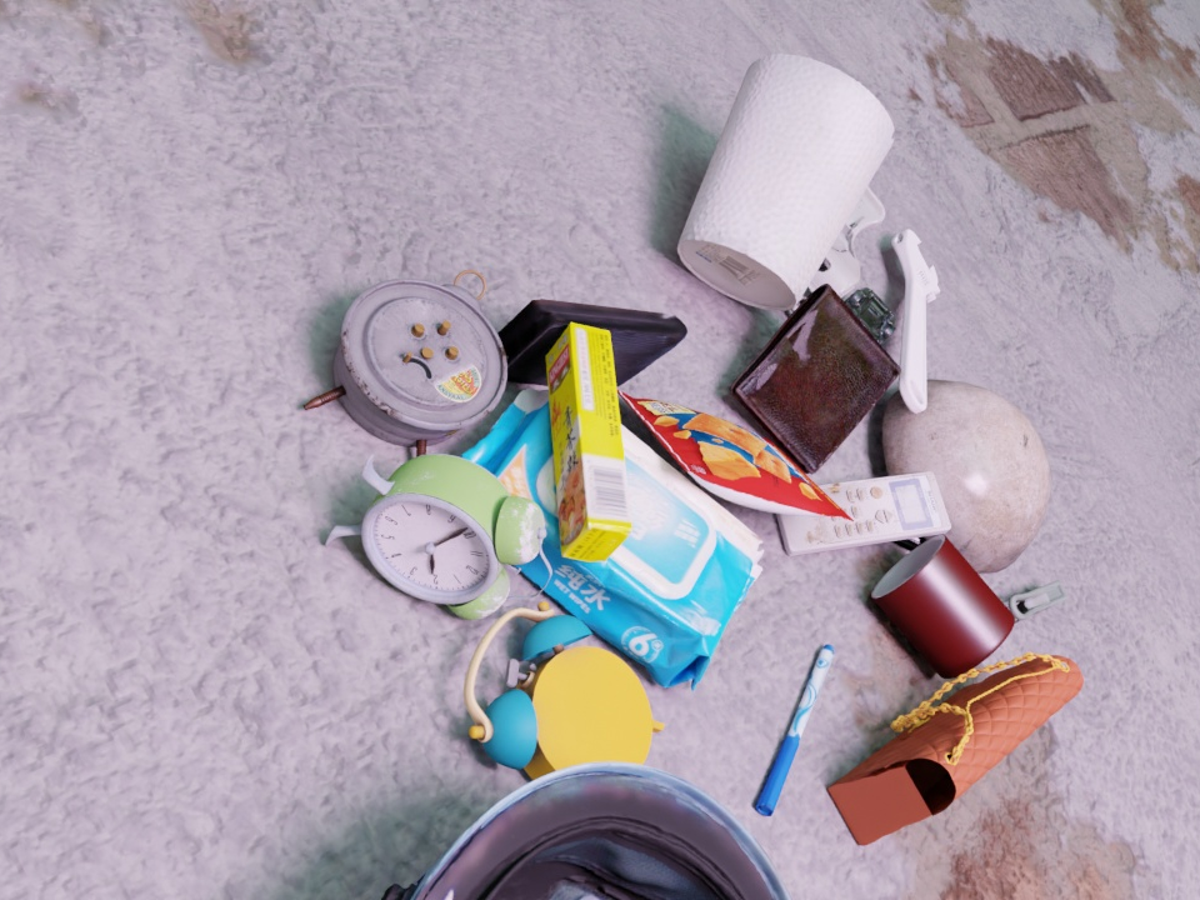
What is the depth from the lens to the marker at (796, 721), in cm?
78.1
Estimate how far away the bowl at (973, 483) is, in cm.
97.3
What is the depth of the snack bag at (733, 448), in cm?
80.9
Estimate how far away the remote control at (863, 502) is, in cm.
88.1
